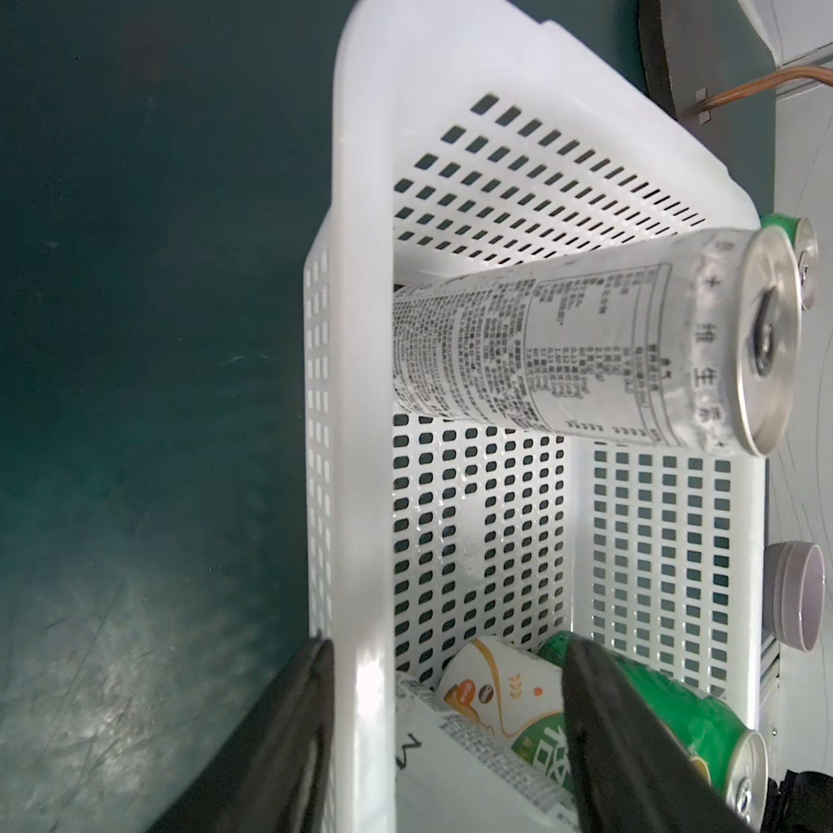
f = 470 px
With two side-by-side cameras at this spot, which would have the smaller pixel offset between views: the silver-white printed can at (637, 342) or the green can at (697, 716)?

The green can.

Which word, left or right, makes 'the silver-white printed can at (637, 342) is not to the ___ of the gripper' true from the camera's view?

Left.

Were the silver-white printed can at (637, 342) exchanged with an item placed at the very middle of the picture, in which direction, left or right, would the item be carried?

Right.

